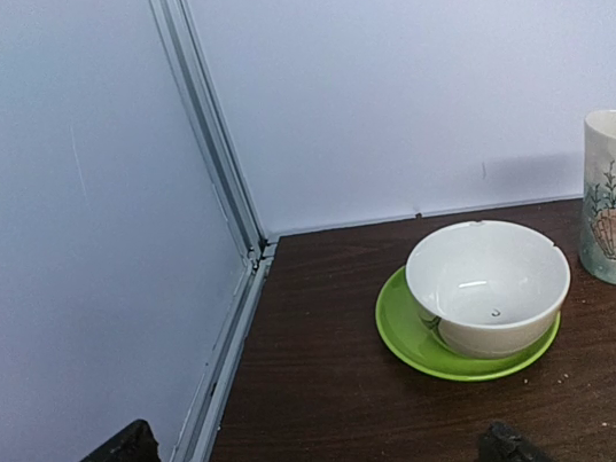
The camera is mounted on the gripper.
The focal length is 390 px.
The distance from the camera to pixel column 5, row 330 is 16.5 cm.
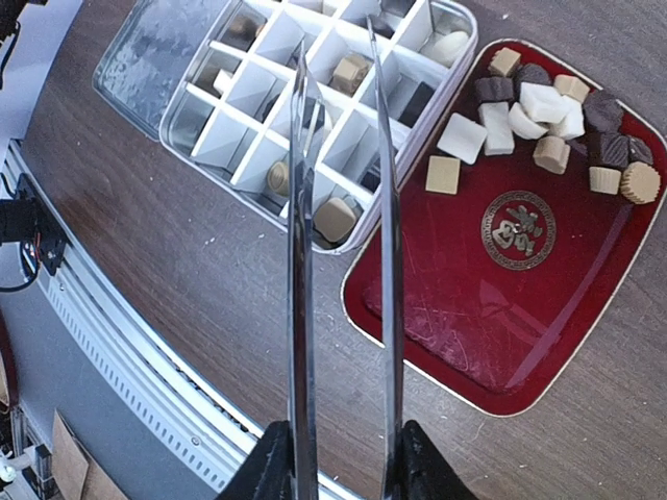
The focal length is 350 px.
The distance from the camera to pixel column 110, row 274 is 34.8 cm.
